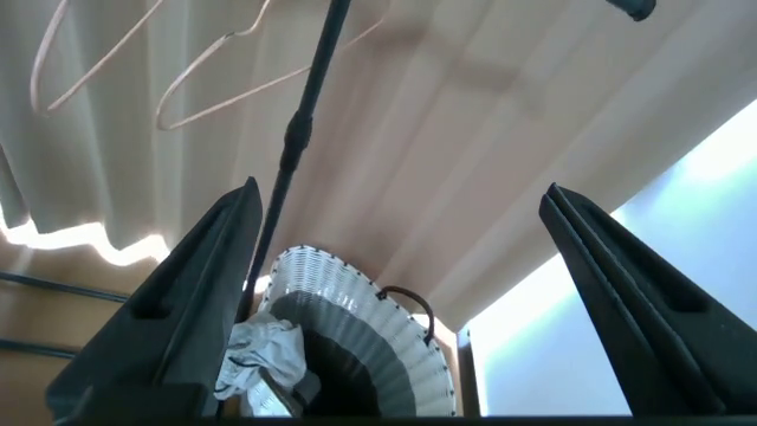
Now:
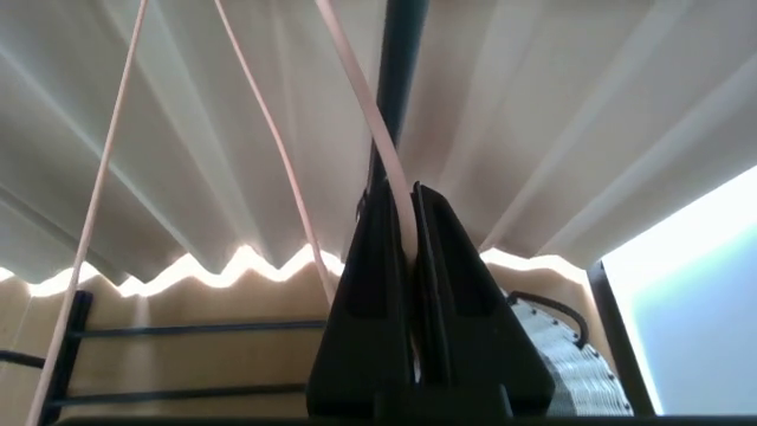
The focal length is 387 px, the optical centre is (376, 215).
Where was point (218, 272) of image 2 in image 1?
[121, 246]
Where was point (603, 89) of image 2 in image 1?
[477, 158]
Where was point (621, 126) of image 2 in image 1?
[489, 194]
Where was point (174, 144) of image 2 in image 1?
[144, 91]
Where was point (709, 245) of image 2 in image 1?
[543, 308]
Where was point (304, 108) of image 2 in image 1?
[259, 96]
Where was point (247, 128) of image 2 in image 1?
[209, 99]
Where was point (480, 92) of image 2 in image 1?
[391, 132]
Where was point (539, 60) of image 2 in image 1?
[434, 119]
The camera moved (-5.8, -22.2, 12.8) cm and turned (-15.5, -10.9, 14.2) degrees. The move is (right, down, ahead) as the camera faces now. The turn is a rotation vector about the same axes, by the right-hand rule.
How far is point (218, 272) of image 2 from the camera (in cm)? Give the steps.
Match in image 1: (121, 246)
Lens distortion: small
Without the rotation = (121, 246) rotated by (15.5, 10.9, -14.2) degrees = (218, 191)
Shift in y = 191 − 272 = -81 px
Pixels from centre = 191 − 215 = -24 px
Depth = (focal length × move down − pixels from centre × move ahead) / shift = (387 × (-22.2) − (-24) × 12.8) / (-81) = (-8591.4 − (-307.2)) / (-81) = -8284.2 / (-81) = 102.3 cm
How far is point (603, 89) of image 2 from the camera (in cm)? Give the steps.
Match in image 1: (477, 158)
Lens distortion: small
Without the rotation = (477, 158) rotated by (15.5, 10.9, -14.2) degrees = (540, -2)
Shift in y = -2 − 89 = -91 px
Pixels from centre = -2 − 215 = -217 px
Depth = (focal length × move down − pixels from centre × move ahead) / shift = (387 × (-22.2) − (-217) × 12.8) / (-91) = (-8591.4 − (-2777.6)) / (-91) = -5813.8 / (-91) = 63.9 cm
